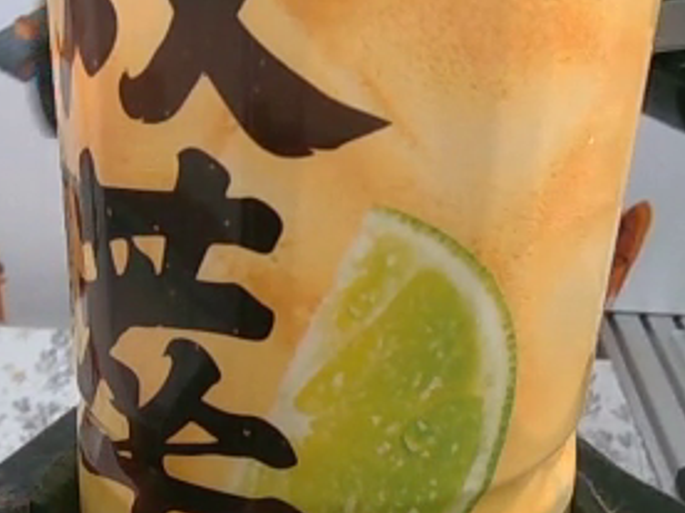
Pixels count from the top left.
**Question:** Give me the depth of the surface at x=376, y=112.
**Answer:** It's roughly 72 millimeters from the lens.

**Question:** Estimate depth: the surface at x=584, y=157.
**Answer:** 80 millimeters or so.

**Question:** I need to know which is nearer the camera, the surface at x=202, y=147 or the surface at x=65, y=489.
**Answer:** The surface at x=202, y=147, I think.

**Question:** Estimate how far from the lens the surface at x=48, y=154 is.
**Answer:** The camera is 802 millimeters from the surface at x=48, y=154.

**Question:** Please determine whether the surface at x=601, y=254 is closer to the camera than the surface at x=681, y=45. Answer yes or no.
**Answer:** Yes

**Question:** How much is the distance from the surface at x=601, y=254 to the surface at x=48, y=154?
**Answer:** It comes to 766 millimeters.

